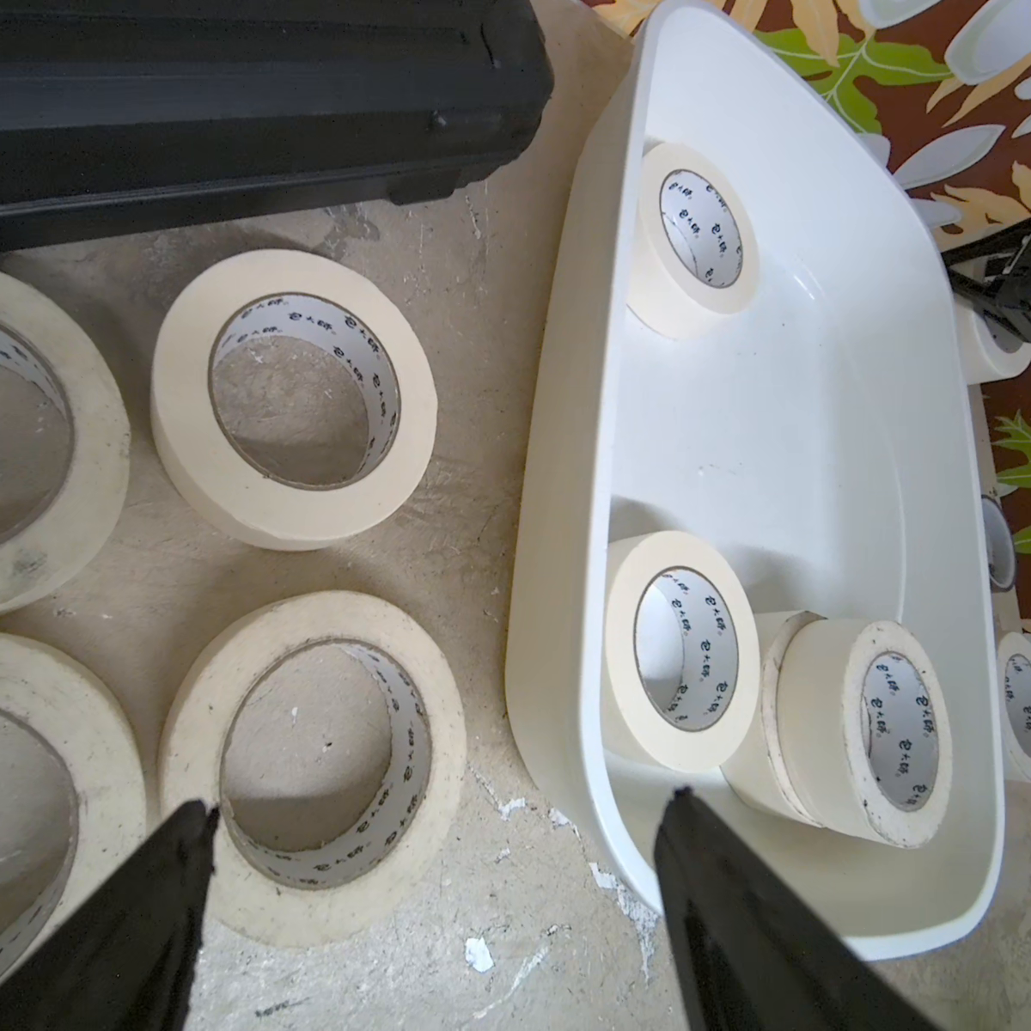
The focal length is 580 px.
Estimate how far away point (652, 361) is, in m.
0.394
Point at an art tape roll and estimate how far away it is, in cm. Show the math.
Position in the image: (263, 295)
Opposite edges: (294, 252), (294, 549)
Size in the image = 549 − 252 = 297 px
Actual size ≈ 11.8 cm
Distance = focal length × actual size ÷ size in the image = 580 × 11.8 ÷ 297 = 23.0 cm
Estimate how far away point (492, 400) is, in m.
0.326
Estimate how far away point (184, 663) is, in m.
0.228
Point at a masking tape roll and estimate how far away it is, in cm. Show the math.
Position in the image: (297, 899)
Opposite edges: (250, 613), (385, 914)
Size in the image = √((385 − 250)² + (914 − 613)²) = 330 px
Actual size ≈ 11.5 cm
Distance = focal length × actual size ÷ size in the image = 580 × 11.5 ÷ 330 = 20.2 cm
